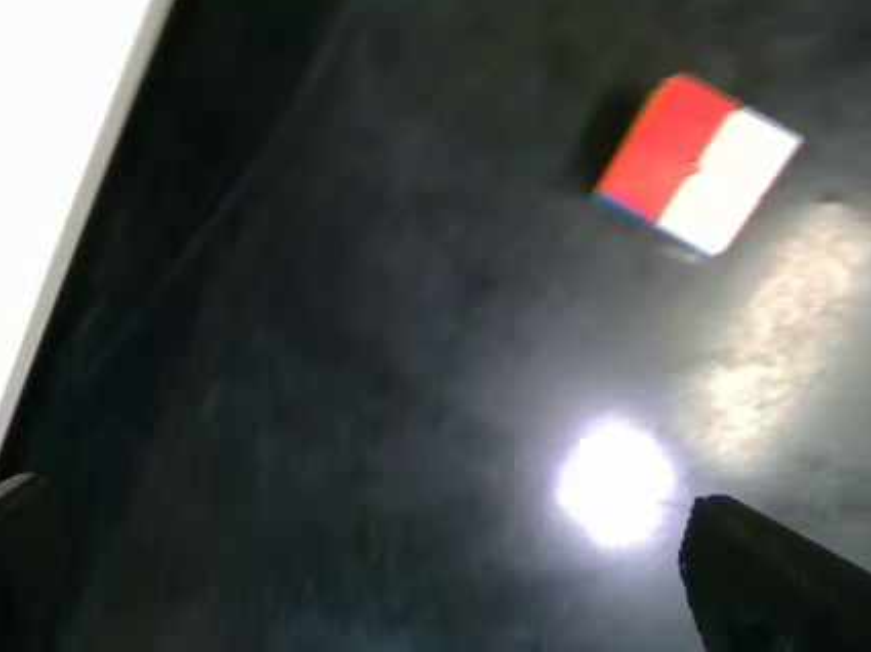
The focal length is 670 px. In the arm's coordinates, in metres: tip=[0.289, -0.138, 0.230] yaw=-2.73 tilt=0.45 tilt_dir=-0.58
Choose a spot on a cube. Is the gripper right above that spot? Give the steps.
Cube: at (693, 165)
Where the gripper would land: (507, 298)
Error right in the picture ≈ 0.070 m
Error up in the picture ≈ 0.060 m
Picture right, in the arm's axes = (cos(yaw), sin(yaw)) = (cos(-2.73), sin(-2.73)) = (-0.916, -0.400)
Picture up, in the arm's axes = (-sin(yaw), cos(yaw)) = (0.400, -0.916)
Move = error right × picture right + error up × picture up = 0.070 × (-0.916, -0.400) + 0.060 × (0.400, -0.916) = (-0.040, -0.083) m
Target = tip + move = (0.289, -0.138) + (-0.040, -0.083) = (0.249, -0.221) m
Distance to move = √((-0.040)² + (-0.083)²) = 0.092 m
Lined up (within 0.02 m)? 0.092 ≥ 0.02, so no
